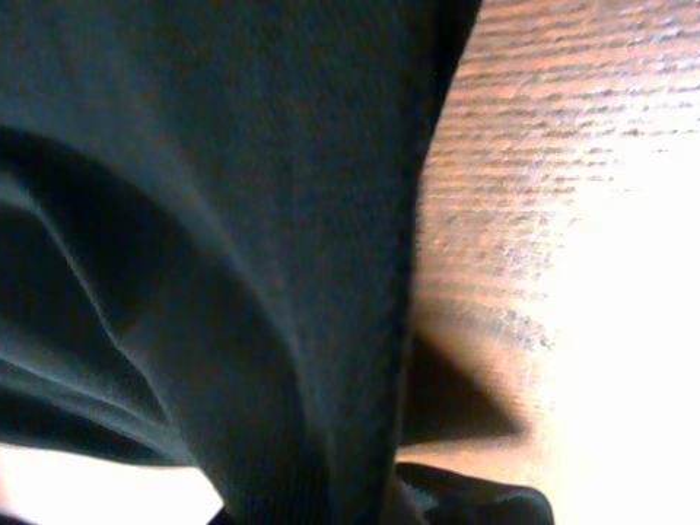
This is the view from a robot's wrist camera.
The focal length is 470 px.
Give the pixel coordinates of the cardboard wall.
I don't see any cardboard wall in this image.

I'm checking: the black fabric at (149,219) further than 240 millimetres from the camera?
no

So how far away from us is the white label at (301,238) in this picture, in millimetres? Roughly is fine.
I don't see the white label anywhere in the frame.

